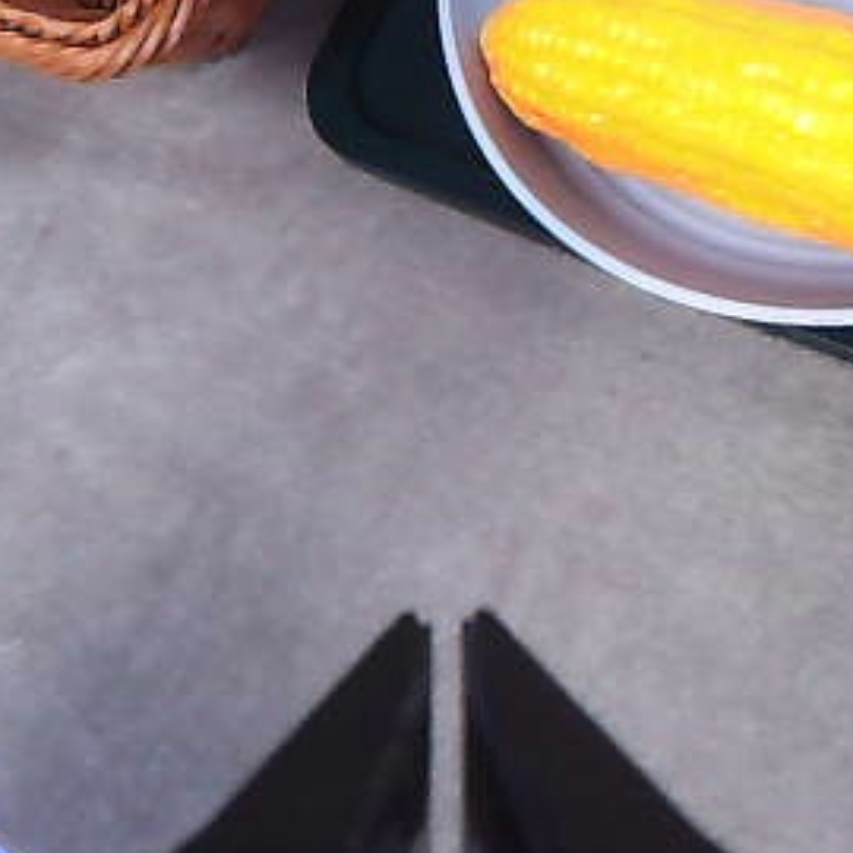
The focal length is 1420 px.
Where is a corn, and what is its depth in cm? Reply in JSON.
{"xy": [781, 121], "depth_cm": 28.0}
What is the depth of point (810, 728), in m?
0.284
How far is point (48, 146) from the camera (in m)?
0.416
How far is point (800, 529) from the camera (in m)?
0.296
